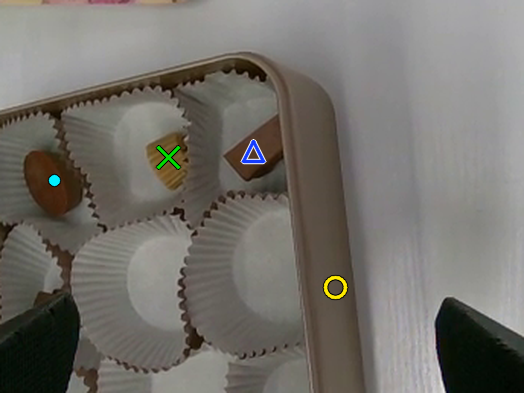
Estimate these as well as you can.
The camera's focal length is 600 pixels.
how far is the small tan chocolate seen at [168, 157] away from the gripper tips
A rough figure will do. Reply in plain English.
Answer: Distance is 150 mm.
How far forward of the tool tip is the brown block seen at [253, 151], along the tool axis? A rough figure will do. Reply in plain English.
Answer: It's 113 mm.
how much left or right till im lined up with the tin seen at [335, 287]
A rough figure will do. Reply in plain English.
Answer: 31 mm to the right or so.
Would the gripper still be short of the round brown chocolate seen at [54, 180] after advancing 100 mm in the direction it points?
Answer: yes
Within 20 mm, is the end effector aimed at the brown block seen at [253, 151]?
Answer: no
